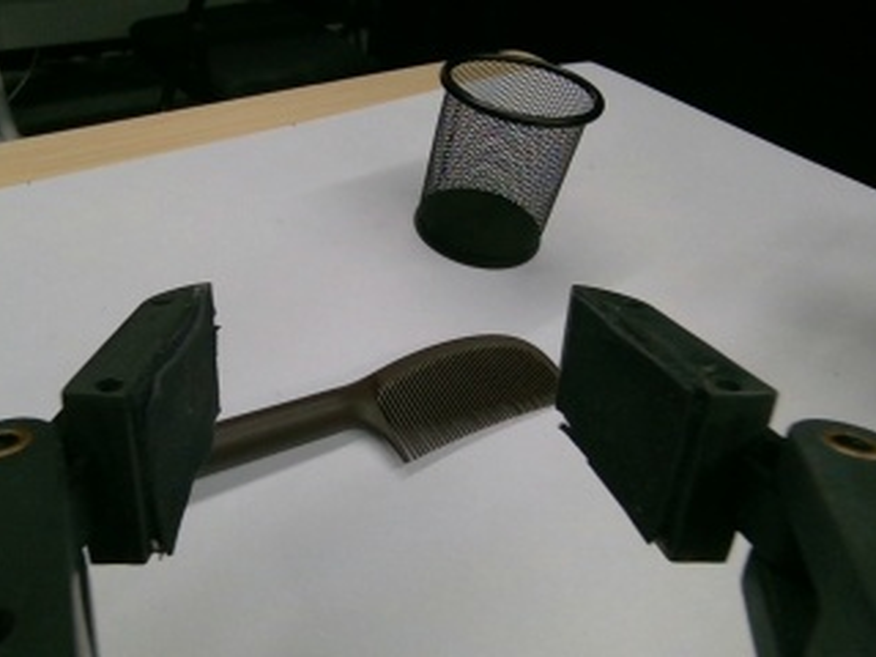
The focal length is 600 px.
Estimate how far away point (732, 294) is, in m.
0.375
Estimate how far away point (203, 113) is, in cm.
51.0
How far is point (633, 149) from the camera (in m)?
0.508
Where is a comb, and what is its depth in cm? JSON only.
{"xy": [474, 379], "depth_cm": 28.8}
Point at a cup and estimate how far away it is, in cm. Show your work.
Location: (499, 190)
Edges: (445, 256), (537, 57)
Size in the image = √((537 - 445)² + (256 - 57)²) = 219 px
Physical size ≈ 13.0 cm
Depth = focal length · physical size / size in the image = 600 · 13.0 / 219 = 35.6 cm
